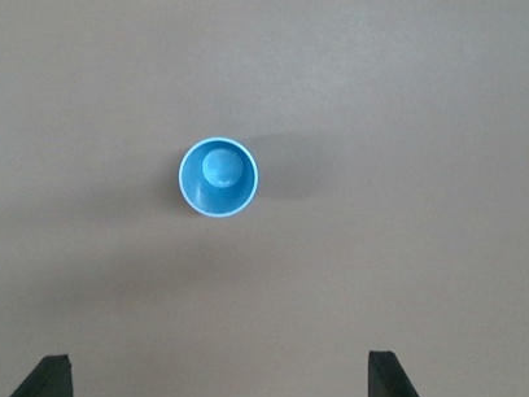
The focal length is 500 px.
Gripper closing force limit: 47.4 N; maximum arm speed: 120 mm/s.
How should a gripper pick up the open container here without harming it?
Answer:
Close gently on its outer sides or pinch one wall at the rim, using only light force so it isn't squashed.
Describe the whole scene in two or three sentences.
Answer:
A single blue cup stands upright on a plain grey surface, seen from above. Soft shadows fall on either side of it. Two dark gripper tips show at the bottom edge of the photo.
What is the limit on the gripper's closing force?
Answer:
47.4 N
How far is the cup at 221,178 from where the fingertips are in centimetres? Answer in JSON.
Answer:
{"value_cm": 43.4}
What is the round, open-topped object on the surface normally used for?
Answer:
Holding drinks
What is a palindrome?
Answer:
It is a word or phrase that reads the same forwards and backwards, such as "level".
